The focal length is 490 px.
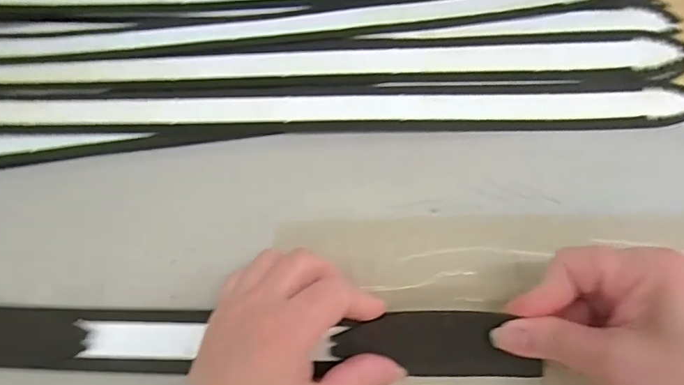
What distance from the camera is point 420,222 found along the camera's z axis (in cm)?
31.5

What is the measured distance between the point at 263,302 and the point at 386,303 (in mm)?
76

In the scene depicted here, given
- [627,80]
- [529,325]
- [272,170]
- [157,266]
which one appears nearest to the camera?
[529,325]

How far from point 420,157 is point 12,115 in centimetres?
28.4

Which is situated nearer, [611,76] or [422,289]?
[422,289]

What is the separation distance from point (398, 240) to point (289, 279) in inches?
3.51

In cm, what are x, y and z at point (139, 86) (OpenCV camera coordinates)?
(-14.9, -7.8, 34.3)

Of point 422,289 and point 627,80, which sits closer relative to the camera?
point 422,289

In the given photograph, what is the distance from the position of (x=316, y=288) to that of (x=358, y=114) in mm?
145

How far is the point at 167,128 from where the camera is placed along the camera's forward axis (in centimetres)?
33.2

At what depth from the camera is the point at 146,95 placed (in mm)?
341

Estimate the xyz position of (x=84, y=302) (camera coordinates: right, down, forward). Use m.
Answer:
(-0.151, 0.064, 0.273)

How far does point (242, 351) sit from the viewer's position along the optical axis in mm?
222

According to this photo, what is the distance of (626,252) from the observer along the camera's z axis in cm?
24.3

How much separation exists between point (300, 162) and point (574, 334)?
0.18 meters

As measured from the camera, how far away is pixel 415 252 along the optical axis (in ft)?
1.01

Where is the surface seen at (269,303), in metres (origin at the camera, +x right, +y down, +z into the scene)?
(-0.036, 0.054, 0.237)

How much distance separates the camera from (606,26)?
0.37 meters

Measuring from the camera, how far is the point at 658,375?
0.22 meters

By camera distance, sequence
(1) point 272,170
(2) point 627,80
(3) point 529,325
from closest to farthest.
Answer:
(3) point 529,325, (1) point 272,170, (2) point 627,80

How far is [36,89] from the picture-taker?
33.3 cm

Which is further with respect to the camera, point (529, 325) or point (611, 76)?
point (611, 76)

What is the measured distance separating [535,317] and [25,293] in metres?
0.29
